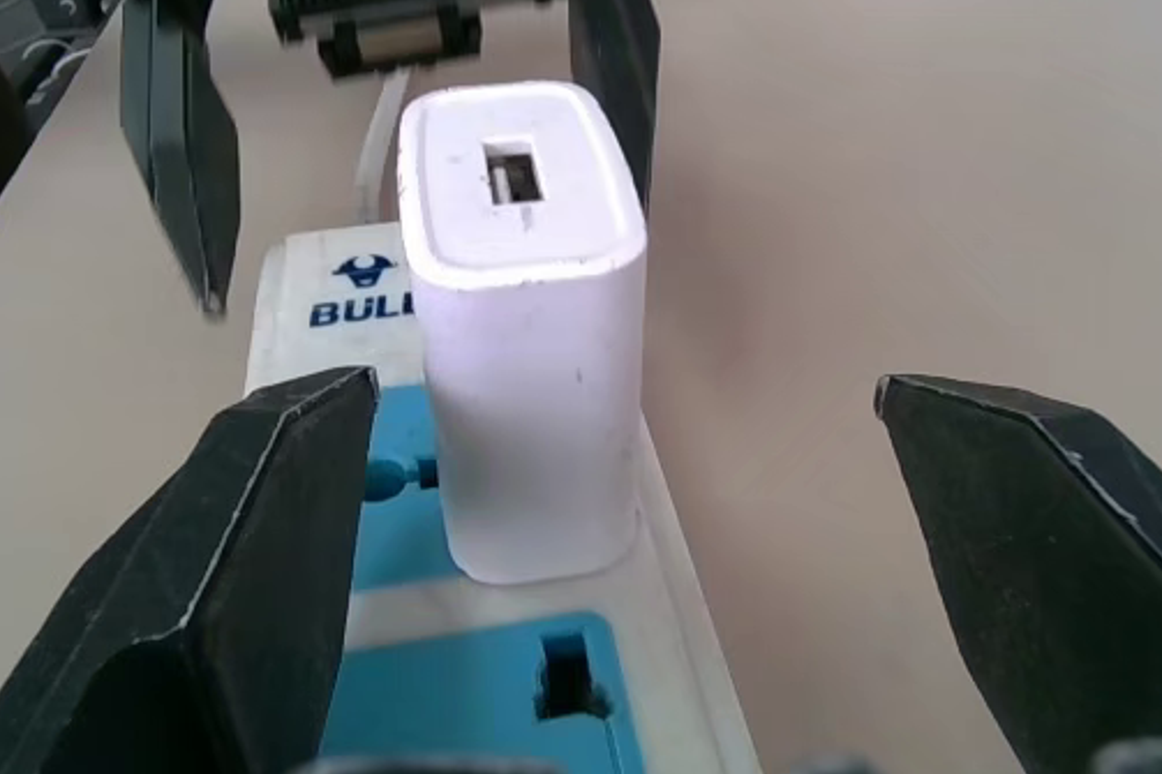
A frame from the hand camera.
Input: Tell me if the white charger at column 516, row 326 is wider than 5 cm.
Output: no
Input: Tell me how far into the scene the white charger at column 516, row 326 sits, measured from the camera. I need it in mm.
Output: 88 mm
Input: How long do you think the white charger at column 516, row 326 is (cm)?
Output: 5.9 cm
